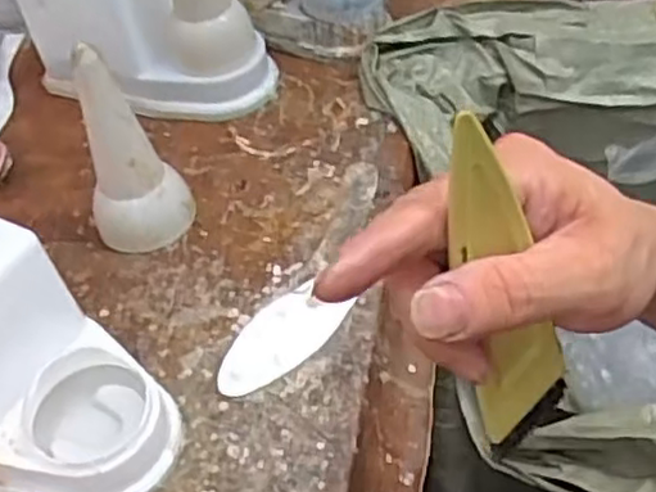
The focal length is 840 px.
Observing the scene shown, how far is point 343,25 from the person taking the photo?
0.699 m

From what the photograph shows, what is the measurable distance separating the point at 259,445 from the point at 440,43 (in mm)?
380

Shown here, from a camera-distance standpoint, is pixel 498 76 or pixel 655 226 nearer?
pixel 655 226

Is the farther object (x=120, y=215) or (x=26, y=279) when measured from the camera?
(x=120, y=215)

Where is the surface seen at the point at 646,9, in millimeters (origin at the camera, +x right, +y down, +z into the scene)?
(275, -204, 715)

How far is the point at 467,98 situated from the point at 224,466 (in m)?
0.382

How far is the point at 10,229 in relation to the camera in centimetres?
46.6

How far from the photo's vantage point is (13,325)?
468mm

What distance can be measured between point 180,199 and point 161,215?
0.020 meters

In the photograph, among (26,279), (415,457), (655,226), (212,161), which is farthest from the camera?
(212,161)

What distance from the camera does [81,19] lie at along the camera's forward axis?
0.668 meters

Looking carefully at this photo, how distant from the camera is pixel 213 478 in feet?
1.561

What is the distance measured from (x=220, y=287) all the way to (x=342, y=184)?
0.123 m

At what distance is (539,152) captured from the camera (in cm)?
27.0

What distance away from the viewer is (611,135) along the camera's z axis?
2.330 feet

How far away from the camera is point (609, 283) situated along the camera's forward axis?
0.843ft

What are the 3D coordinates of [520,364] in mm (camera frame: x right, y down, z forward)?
(67, 41, 290)

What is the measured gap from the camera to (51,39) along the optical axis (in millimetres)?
692

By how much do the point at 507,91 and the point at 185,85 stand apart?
0.868 ft

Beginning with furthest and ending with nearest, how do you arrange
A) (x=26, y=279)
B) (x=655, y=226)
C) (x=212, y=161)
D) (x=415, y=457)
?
(x=212, y=161)
(x=415, y=457)
(x=26, y=279)
(x=655, y=226)

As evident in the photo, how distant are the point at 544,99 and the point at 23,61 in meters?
0.460

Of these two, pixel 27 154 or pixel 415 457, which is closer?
pixel 415 457

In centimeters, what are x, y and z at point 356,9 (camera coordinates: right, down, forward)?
(2.4, -19.8, 70.3)
